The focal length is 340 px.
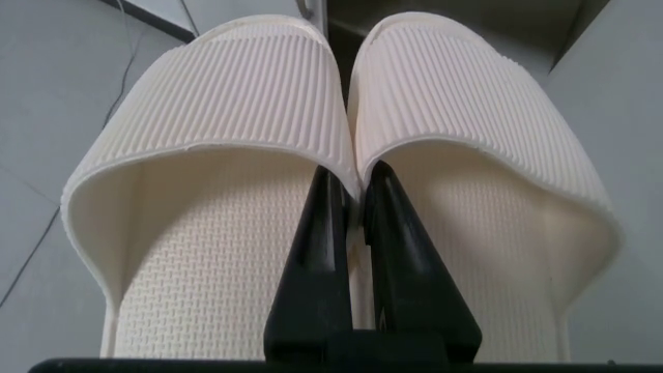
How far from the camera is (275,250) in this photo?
0.133 meters

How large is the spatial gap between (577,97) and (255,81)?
0.304m

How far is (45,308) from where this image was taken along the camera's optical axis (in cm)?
100.9

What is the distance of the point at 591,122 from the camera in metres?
0.284

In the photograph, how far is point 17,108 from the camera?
1.267 meters

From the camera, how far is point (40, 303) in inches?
39.81

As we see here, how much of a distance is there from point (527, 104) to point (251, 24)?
13.5cm

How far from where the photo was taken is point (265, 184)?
146mm

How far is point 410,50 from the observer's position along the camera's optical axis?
15.2 cm

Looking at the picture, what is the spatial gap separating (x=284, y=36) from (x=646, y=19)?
10.08 inches

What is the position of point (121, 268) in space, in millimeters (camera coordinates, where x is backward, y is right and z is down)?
(-131, -81, 33)

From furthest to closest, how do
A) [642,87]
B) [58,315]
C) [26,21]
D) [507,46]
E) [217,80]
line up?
[26,21], [58,315], [507,46], [642,87], [217,80]

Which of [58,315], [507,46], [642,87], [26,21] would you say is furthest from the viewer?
[26,21]

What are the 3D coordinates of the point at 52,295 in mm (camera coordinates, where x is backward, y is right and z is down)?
(-1028, -848, 342)

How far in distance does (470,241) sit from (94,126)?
144.9 centimetres

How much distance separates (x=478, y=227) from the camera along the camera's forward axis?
144 mm

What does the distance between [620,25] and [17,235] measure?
149.9 centimetres

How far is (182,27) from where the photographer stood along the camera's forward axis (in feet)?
4.162

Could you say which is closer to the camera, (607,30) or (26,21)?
(607,30)

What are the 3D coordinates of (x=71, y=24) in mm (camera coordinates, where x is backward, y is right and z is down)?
(-1421, -1085, -671)

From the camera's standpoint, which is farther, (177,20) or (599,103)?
(177,20)

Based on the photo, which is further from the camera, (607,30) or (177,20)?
(177,20)

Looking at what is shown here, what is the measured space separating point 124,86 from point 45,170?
1.327ft
